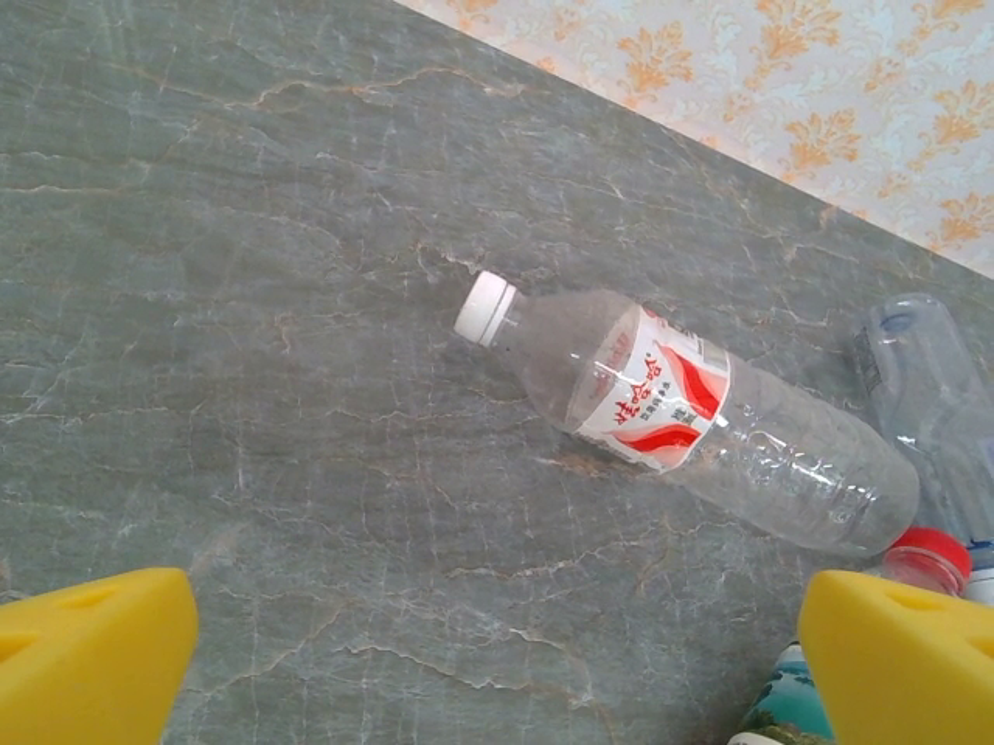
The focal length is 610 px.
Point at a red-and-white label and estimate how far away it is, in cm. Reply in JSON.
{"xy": [663, 402], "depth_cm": 25.9}
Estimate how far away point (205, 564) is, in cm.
22.7
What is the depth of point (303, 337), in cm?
28.7
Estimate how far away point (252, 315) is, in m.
0.285
